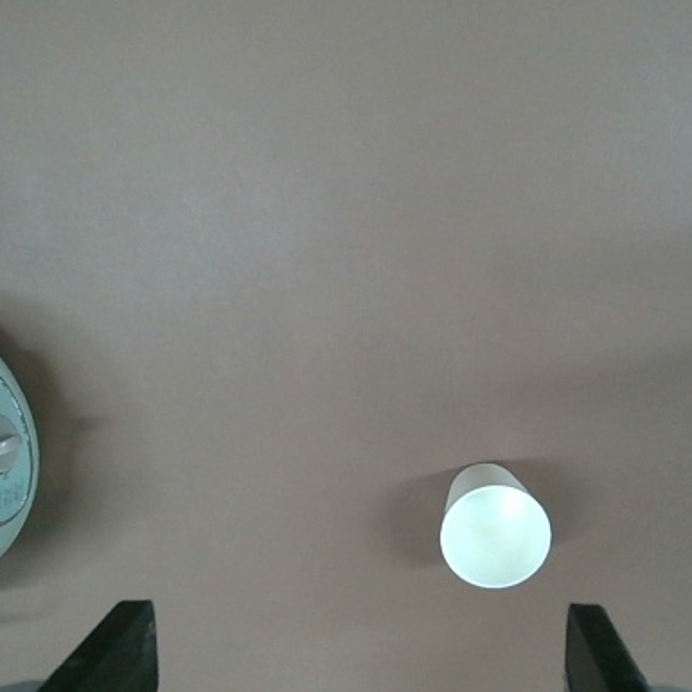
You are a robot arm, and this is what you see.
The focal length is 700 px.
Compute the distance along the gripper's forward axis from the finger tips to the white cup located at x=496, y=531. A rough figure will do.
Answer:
Still 31 centimetres.
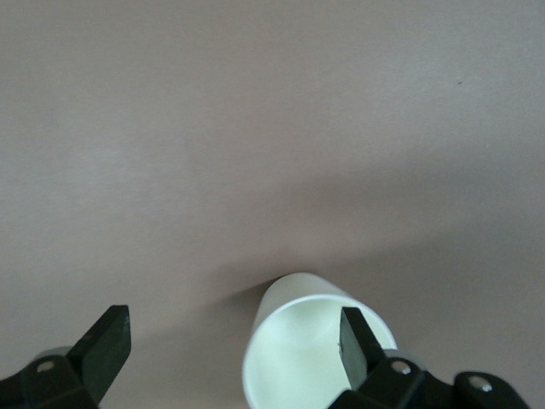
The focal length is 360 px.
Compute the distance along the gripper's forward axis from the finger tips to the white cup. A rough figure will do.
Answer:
Still 9 centimetres.
